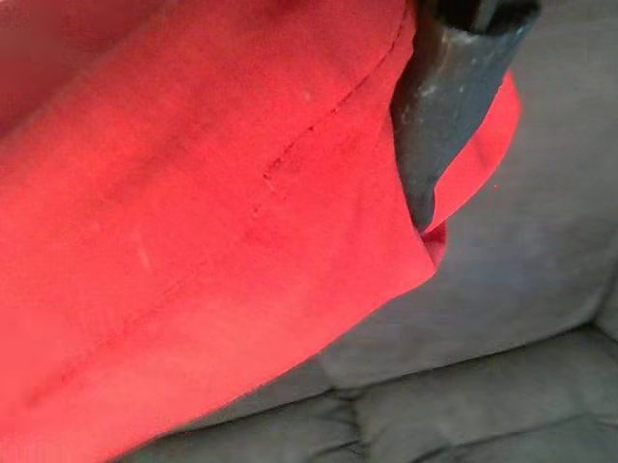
depth reading for point (391, 18) - 6cm
point (285, 16) depth value - 5cm
distance between point (290, 154) and point (285, 16) - 2cm
point (487, 245) z-depth - 46cm
